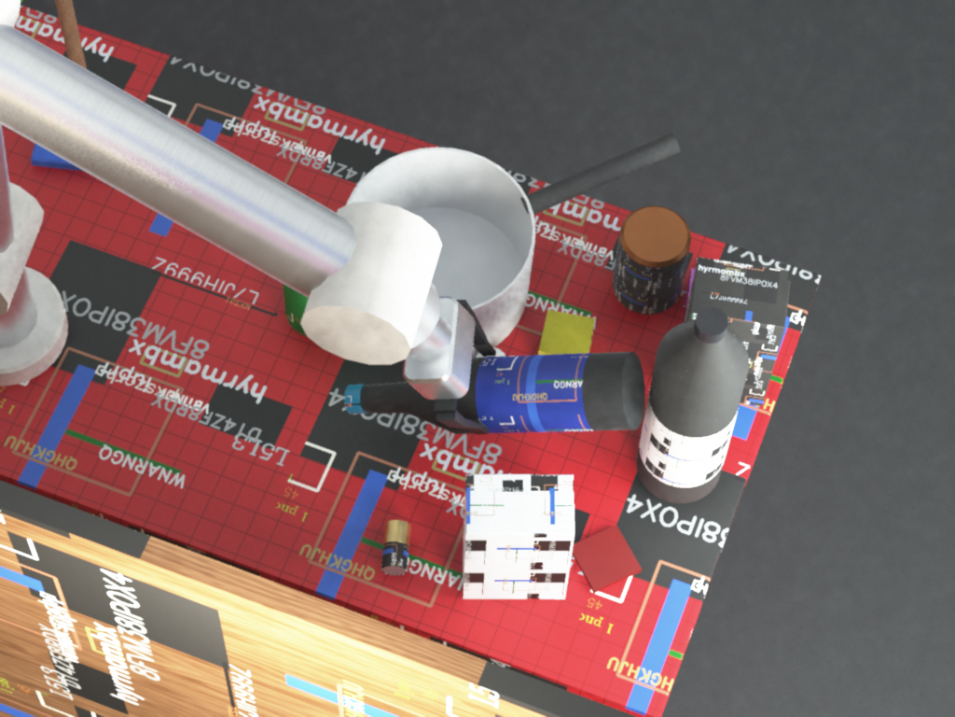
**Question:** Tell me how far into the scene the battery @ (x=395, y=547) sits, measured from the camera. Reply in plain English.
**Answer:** Its depth is about 237 centimeters.

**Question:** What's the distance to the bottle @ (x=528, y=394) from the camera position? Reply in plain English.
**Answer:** Somewhere near 230 centimeters.

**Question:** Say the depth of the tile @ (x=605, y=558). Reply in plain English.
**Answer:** I'd estimate 239 centimeters.

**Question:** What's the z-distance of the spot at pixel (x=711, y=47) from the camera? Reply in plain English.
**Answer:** The spot at pixel (x=711, y=47) sits about 343 centimeters away.

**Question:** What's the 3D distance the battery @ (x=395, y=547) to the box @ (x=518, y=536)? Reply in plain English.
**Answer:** That's roughly 18 centimeters.

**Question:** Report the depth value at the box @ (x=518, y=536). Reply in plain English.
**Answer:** 224 centimeters, roughly.

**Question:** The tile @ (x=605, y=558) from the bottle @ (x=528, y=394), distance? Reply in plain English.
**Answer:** approx 21 centimeters

